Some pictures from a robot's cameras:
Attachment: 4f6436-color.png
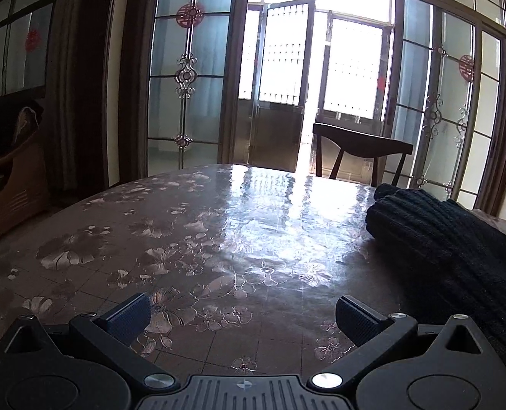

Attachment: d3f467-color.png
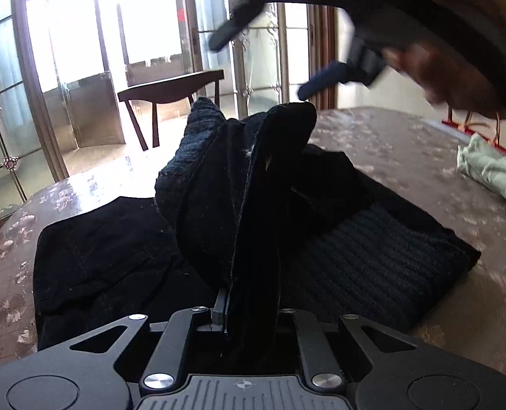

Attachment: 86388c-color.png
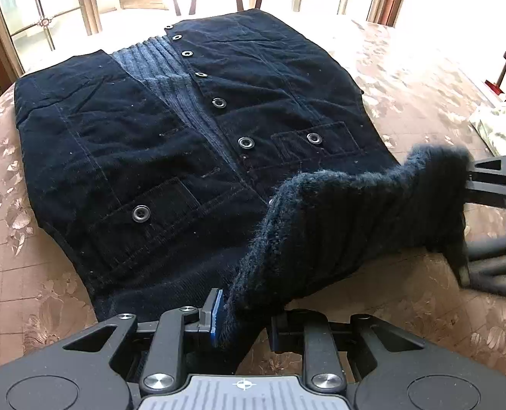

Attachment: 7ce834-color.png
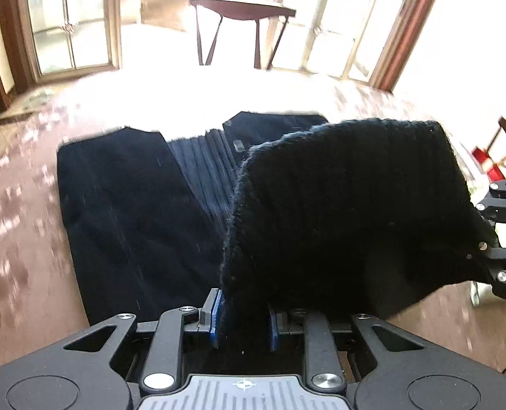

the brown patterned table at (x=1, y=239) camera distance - 29.6 centimeters
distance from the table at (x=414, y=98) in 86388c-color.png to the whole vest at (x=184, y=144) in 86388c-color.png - 40.6 centimeters
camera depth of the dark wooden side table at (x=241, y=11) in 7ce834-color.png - 104.9 centimeters
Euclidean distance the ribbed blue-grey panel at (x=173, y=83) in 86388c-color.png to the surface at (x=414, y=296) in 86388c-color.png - 38.6 centimeters
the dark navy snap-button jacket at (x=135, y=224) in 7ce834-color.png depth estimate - 33.5 centimeters
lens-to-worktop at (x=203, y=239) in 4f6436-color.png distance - 34.7 centimeters
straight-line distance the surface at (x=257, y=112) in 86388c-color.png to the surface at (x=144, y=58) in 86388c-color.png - 25.1 centimeters
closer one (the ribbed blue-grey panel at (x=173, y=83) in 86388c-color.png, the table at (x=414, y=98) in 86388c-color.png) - the ribbed blue-grey panel
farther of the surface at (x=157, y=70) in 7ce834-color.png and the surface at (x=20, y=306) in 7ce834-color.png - the surface at (x=157, y=70) in 7ce834-color.png
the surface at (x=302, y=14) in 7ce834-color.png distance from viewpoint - 200.7 centimeters
